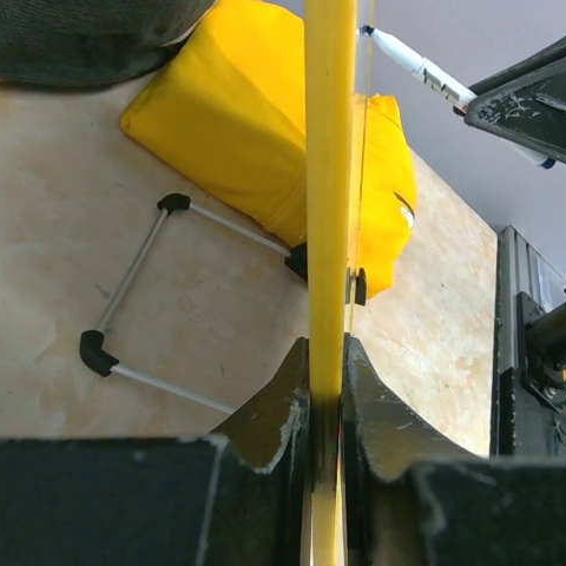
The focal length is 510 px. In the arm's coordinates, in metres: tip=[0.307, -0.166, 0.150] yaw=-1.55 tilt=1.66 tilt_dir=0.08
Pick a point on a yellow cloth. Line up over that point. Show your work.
Yellow cloth: pixel (215, 114)
Going straight down, the gripper lands at: (149, 513)
Offset right in the picture: about -0.040 m (measured parallel to the ground, though from here the point appears right of the landing spot)
Offset up in the picture: about 0.255 m
Picture right, in the arm's axes = (cos(yaw), sin(yaw)) = (cos(-1.55), sin(-1.55)) = (0.021, -1.000)
Picture up, in the arm's axes = (-sin(yaw), cos(yaw)) = (1.000, 0.021)
Move = offset right * picture right + offset up * picture up = -0.040 * (0.021, -1.000) + 0.255 * (1.000, 0.021) = (0.254, 0.045) m
New position = tip + move = (0.307, -0.166) + (0.254, 0.045) = (0.561, -0.121) m
Distance to move = sqrt(0.254^2 + 0.045^2) = 0.258 m
Already lined up (within 0.02 m)? 0.258 >= 0.02, so no
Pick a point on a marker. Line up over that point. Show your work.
Marker: pixel (426, 71)
Going straight down, the gripper lands at: (149, 513)
Offset right in the picture: about 0.030 m
Offset up in the picture: about 0.162 m
Picture right, in the arm's axes = (cos(yaw), sin(yaw)) = (cos(-1.55), sin(-1.55)) = (0.021, -1.000)
Picture up, in the arm's axes = (-sin(yaw), cos(yaw)) = (1.000, 0.021)
Move = offset right * picture right + offset up * picture up = 0.030 * (0.021, -1.000) + 0.162 * (1.000, 0.021) = (0.163, -0.027) m
New position = tip + move = (0.307, -0.166) + (0.163, -0.027) = (0.470, -0.193) m
Distance to move = sqrt(0.163^2 + (-0.027)^2) = 0.165 m
Already lined up (within 0.02 m)? 0.165 >= 0.02, so no
